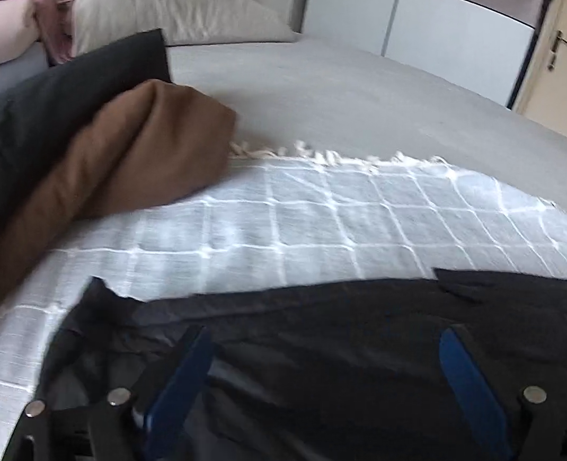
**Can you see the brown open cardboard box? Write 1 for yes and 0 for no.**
0

**How far is the brown folded garment near (125, 158) from the spot at pixel (520, 81) (mm)? Just the number.**
2226

**Find a large black garment and give the pixel.**
(337, 386)

**If you stretched a string from the white-checked grey blanket near (311, 222) straight to the spot at pixel (293, 205), how long would it be (mm)? Just the number.**
32

